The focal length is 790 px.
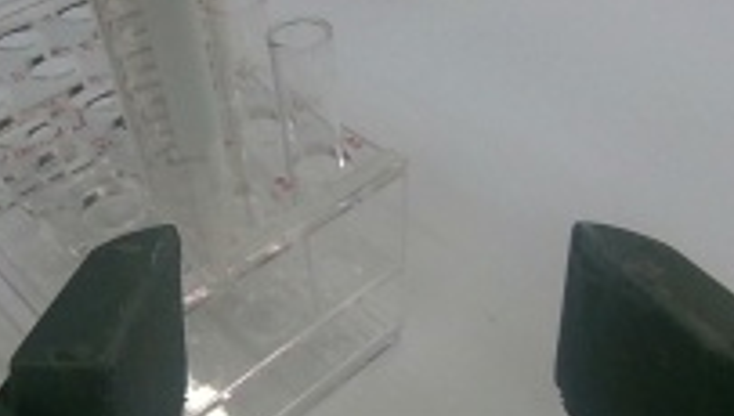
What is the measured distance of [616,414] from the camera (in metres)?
0.092

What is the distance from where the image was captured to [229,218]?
189mm

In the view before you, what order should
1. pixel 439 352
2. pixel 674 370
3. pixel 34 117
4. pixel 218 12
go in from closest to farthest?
pixel 674 370, pixel 218 12, pixel 34 117, pixel 439 352

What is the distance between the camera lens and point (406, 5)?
0.411 meters

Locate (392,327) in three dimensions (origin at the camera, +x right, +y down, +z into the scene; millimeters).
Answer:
(8, 38, 249)

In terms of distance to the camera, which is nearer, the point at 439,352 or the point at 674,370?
the point at 674,370

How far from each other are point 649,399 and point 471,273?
186 millimetres

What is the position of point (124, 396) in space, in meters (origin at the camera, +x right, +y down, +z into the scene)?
(-0.024, 0.019, 0.076)

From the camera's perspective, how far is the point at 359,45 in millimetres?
382

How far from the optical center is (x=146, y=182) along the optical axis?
193mm

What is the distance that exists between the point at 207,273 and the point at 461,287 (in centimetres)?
11.6

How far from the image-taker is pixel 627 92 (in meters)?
0.352

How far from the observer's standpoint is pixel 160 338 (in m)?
0.091

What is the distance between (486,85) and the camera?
0.357m

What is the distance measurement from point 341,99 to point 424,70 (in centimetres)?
4.3

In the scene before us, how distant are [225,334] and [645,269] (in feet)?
0.462

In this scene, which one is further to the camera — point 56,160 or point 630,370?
point 56,160
